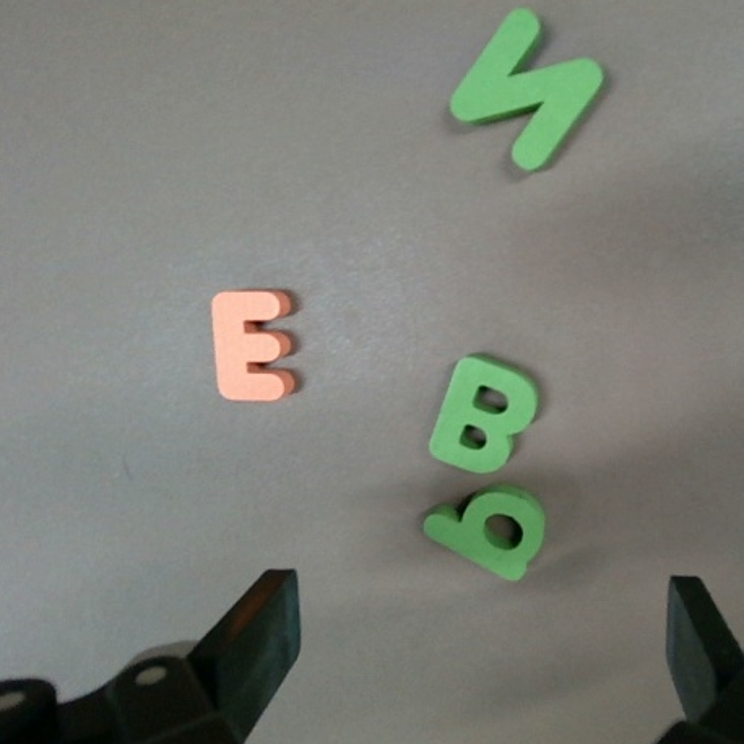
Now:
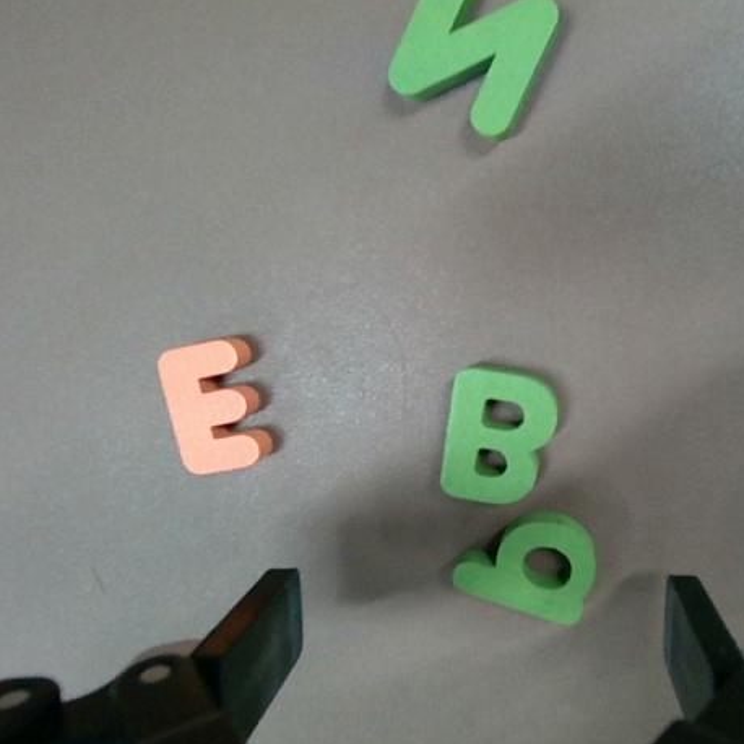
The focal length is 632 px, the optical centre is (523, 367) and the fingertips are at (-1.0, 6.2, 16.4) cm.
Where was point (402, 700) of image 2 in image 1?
[362, 617]
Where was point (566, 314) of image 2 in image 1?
[560, 327]
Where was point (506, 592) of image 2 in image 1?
[465, 545]
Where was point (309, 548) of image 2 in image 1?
[308, 476]
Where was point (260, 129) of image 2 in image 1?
[333, 120]
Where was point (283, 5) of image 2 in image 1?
[372, 19]
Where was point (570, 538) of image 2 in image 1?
[527, 511]
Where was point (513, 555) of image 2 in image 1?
[477, 516]
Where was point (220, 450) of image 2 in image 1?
[250, 383]
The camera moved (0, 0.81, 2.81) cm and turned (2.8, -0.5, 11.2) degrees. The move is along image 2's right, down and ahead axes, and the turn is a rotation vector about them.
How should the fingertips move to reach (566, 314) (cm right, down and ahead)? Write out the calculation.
In image 1: (560, 327)
Lens distortion: small
Corrected for the turn = (560, 327) rotated by (-2.8, 0.5, -11.2) degrees = (560, 351)
Disparity in y = 351 - 314 = 37 px
Pixels from centre = 351 - 367 = -16 px
Depth = (focal length * move down - pixels from centre * move ahead) / disparity = (632 * 0.81 - (-16) * 2.81) / 37 = (511.92 - (-44.96)) / 37 = 556.88 / 37 = 15.1 cm
Right of the camera = (x - centre x) * depth / focal length = (566 - 523) * 15.1 / 632 = 1.0 cm
Down from the camera = (y - centre y) * depth / focal length = (314 - 367) * 15.1 / 632 = -1.3 cm
From the fingertips = (right, down, depth) - fingertips = (1.0, -1.3, 15.1) - (-1.0, 6.2, 16.4) = (2.0, -7.5, -1.3) cm
Would the fingertips close on that exact spot? no
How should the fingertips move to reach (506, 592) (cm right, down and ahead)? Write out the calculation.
In image 1: (465, 545)
Lens distortion: small
Corrected for the turn = (465, 545) rotated by (-2.8, 0.5, -11.2) degrees = (509, 586)
Disparity in y = 586 - 592 = -6 px, too small to triangulate
Estimated depth ~ 15.4 cm
Right of the camera = (x - centre x) * depth / focal length = (506 - 523) * 15.4 / 632 = -0.4 cm
Down from the camera = (y - centre y) * depth / focal length = (592 - 367) * 15.4 / 632 = 5.5 cm
From the fingertips = (right, down, depth) - fingertips = (-0.4, 5.5, 15.4) - (-1.0, 6.2, 16.4) = (0.6, -0.7, -1.0) cm
Would the fingertips close on that exact spot? yes
